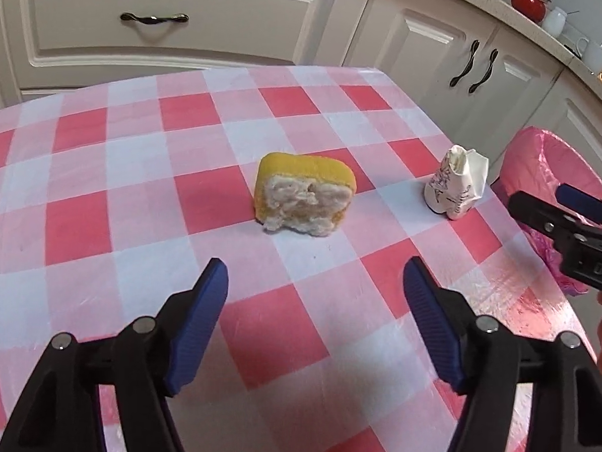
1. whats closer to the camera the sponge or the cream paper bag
That's the sponge.
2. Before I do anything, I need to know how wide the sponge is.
My estimate is 63 mm.
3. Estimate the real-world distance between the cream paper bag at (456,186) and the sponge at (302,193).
My estimate is 143 mm.
